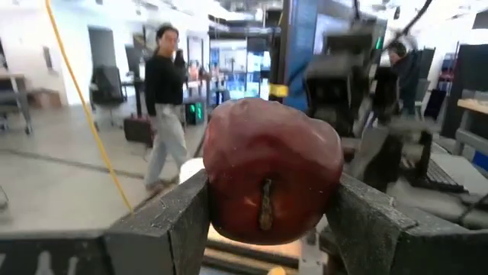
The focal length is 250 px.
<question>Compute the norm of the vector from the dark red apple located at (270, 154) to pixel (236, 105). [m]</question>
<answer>0.026 m</answer>
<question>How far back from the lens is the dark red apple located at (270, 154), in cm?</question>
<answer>8.5 cm</answer>
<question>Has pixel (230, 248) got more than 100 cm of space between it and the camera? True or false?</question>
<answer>false</answer>
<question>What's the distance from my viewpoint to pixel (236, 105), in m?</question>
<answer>0.099 m</answer>
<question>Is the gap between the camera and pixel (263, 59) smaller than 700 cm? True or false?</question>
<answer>true</answer>
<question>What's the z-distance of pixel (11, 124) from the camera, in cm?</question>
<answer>407.7 cm</answer>
